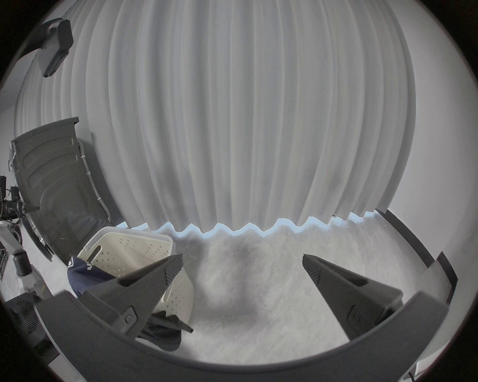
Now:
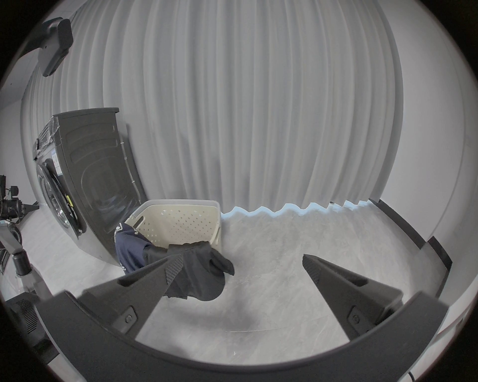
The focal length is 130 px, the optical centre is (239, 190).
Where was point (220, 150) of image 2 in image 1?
[189, 159]
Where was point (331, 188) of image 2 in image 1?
[334, 201]
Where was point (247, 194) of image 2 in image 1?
[230, 210]
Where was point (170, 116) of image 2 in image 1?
[134, 119]
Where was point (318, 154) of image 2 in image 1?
[319, 160]
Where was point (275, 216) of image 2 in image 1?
[265, 235]
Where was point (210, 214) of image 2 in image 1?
[167, 249]
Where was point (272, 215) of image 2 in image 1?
[262, 235]
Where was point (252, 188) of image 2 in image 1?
[234, 205]
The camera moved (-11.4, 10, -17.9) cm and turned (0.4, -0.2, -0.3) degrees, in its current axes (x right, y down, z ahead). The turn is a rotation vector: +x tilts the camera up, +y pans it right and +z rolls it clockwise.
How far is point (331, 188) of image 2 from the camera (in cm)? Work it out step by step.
Same point in image 1: (334, 201)
Lens distortion: too large to triangulate
Depth by eye ~ 91.5 cm
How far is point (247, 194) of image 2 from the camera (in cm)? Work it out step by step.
Same point in image 1: (230, 210)
Lens distortion: small
Without the rotation = (230, 210) rotated by (-0.4, 0.2, 0.3) degrees = (230, 211)
Disparity in x = 230 - 247 = -17 px
Pixels from centre = 230 - 239 = -9 px
Depth = (focal length * move right - pixels from centre * move ahead) / disparity = (130 * (-11.4) - (-9) * (-17.9)) / (-17) = (-1482 - 161.1) / (-17) = -1643.1 / (-17) = 96.7 cm
